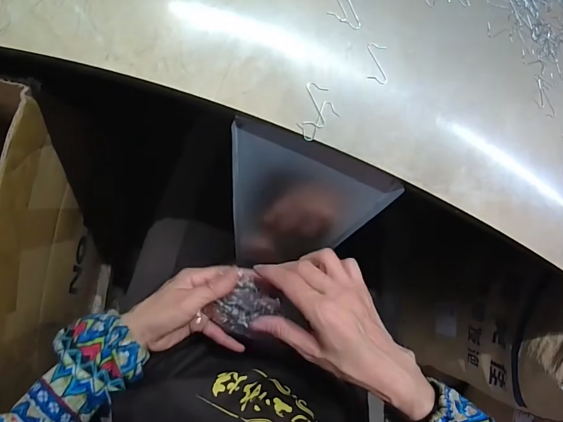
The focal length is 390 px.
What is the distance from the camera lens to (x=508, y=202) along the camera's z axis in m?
0.323

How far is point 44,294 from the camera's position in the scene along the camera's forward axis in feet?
1.430

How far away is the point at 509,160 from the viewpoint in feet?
1.057

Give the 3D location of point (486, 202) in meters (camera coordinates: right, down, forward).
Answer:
(0.187, -0.013, 0.318)

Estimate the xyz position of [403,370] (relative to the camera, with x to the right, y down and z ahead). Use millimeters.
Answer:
(105, 131, 294)

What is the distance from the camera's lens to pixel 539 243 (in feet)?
1.088

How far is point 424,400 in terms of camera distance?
29.4 cm

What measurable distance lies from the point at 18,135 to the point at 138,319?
212 mm

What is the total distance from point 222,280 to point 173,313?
2.20 inches

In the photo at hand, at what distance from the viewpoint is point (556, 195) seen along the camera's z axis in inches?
13.18

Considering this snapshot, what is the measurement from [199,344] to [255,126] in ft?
0.893

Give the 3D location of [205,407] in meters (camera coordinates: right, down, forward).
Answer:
(-0.072, 0.187, 0.331)

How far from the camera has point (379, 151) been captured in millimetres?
300

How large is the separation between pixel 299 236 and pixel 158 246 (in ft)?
0.637

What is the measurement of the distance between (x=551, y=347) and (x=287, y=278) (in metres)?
0.505

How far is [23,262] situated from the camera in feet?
1.192

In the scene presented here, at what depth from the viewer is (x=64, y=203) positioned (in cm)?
44.8
